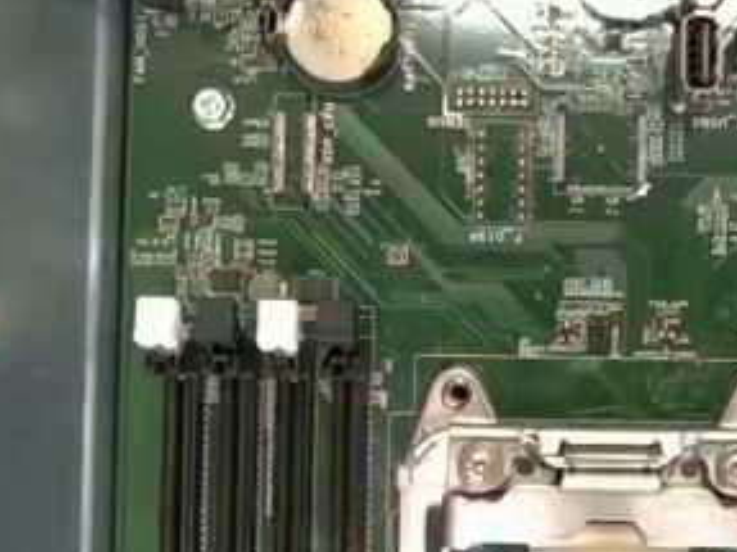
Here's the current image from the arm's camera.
From where the picture was taken, the motherboard socket located at (494, 465) is about 7 inches away.
A straight line from pixel (612, 65) to pixel (715, 437) would be 3 inches long.
From the lens, pixel (152, 311) is about 7 inches away.
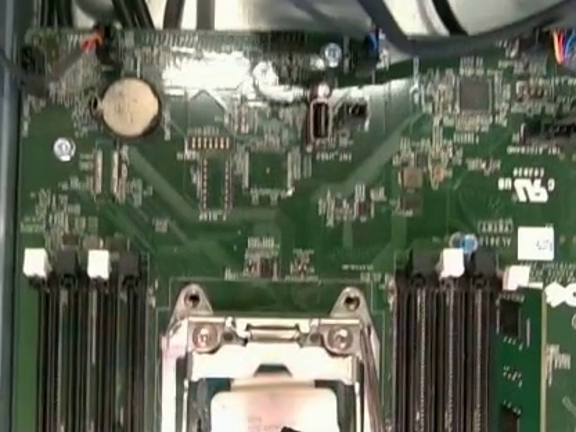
From where the picture was taken, the metal-framed motherboard socket located at (272, 335) is about 7 inches away.
A straight line from the cpu located at (272, 411) to the metal-framed motherboard socket located at (272, 335) would be 1 inch long.
From the lens, pixel (406, 10) is about 9 inches away.
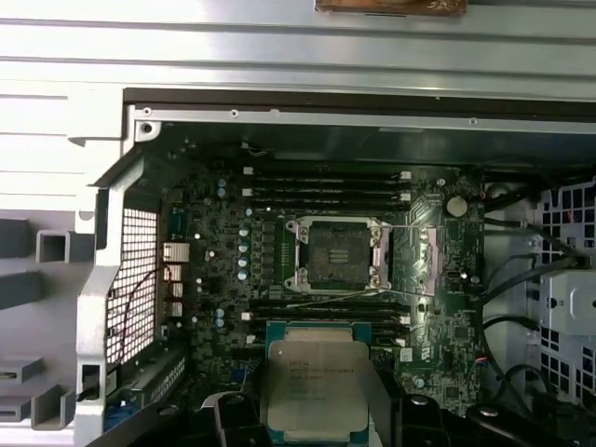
From where the picture was taken, pixel (57, 270) is about 15 inches away.
A straight line from pixel (548, 199) to the grey case located at (280, 120) would be 12 inches long.
From the lens, the grey case located at (280, 120) is about 8 inches away.
